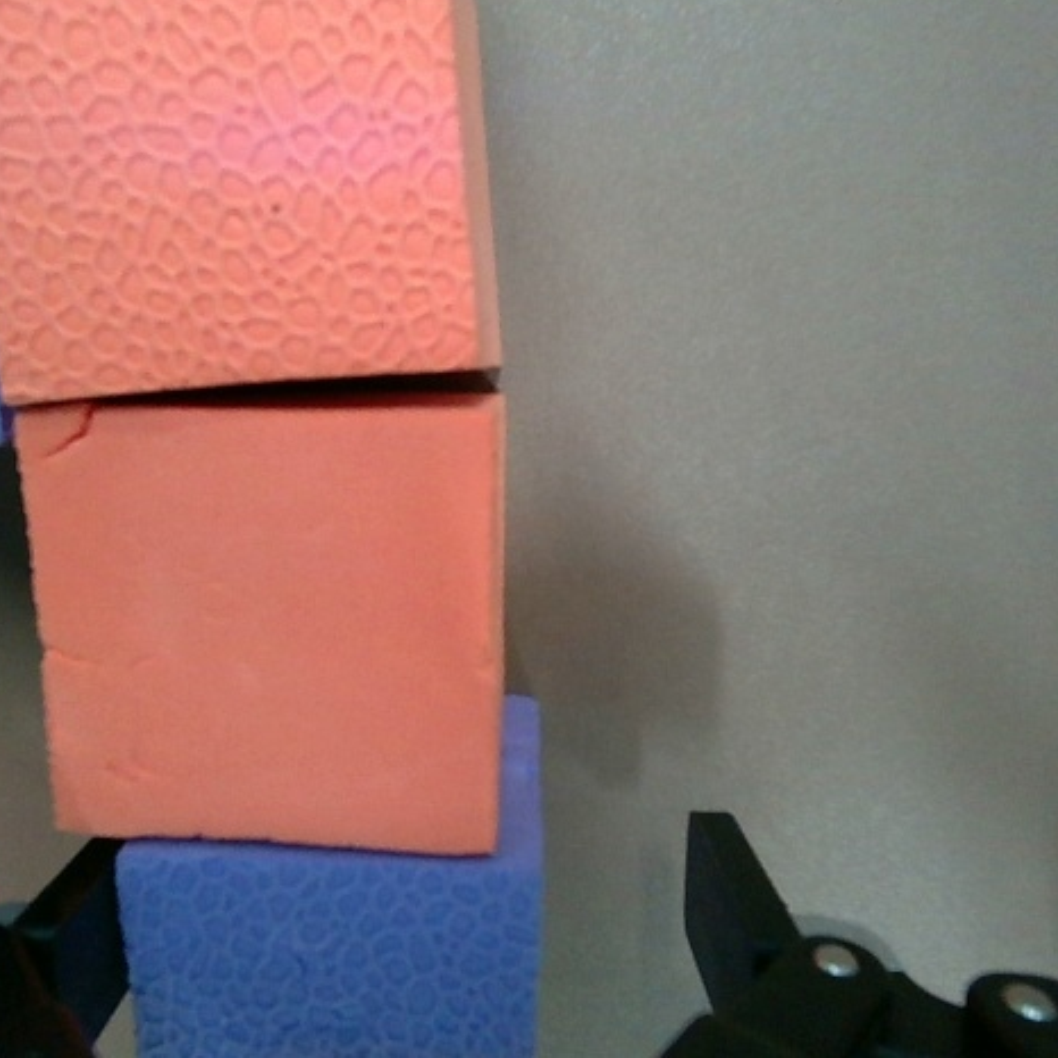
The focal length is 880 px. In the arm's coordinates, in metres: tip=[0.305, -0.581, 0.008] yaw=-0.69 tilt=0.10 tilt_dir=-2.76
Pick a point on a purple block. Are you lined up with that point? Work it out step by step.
Purple block: at (269, 950)
Spot straight below the gripper: (430, 855)
Gap right in the image ~ -0.018 m
Gap up in the image ~ 0.010 m (measured parallel to the ground, though from here the point appears below the landing spot)
Image right, in the arm's axes = (cos(yaw), sin(yaw)) = (cos(-0.69), sin(-0.69)) = (0.771, -0.637)
Image up, in the arm's axes = (-sin(yaw), cos(yaw)) = (0.637, 0.771)
Move = gap right * image right + gap up * image up = -0.018 * (0.771, -0.637) + 0.010 * (0.637, 0.771) = (-0.008, 0.019) m
New position = tip + move = (0.305, -0.581) + (-0.008, 0.019) = (0.297, -0.562) m
Length of the move = sqrt((-0.008)**2 + 0.019**2) = 0.021 m
Lined up (within 0.02 m)? 0.021 >= 0.02, so no
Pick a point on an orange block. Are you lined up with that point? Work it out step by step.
Orange block: at (269, 571)
Spot straight below the gripper: (430, 855)
Gap right in the image ~ -0.014 m
Gap up in the image ~ 0.065 m
Image right, in the arm's axes = (cos(yaw), sin(yaw)) = (cos(-0.69), sin(-0.69)) = (0.771, -0.637)
Image up, in the arm's axes = (-sin(yaw), cos(yaw)) = (0.637, 0.771)
Move = gap right * image right + gap up * image up = -0.014 * (0.771, -0.637) + 0.065 * (0.637, 0.771) = (0.031, 0.059) m
New position = tip + move = (0.305, -0.581) + (0.031, 0.059) = (0.336, -0.522) m
Length of the move = sqrt(0.031**2 + 0.059**2) = 0.067 m
Lined up (within 0.02 m)? 0.067 >= 0.02, so no
